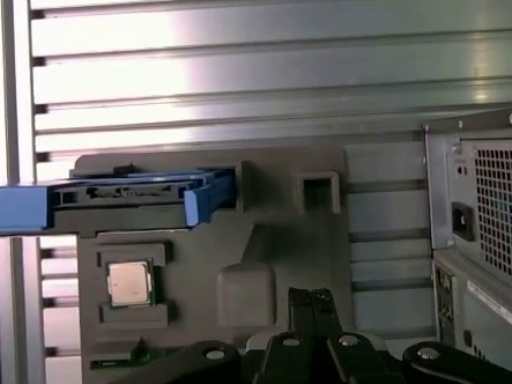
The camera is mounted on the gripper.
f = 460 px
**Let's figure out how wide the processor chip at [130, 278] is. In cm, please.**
3.4 centimetres

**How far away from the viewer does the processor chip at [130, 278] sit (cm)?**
34.9 centimetres

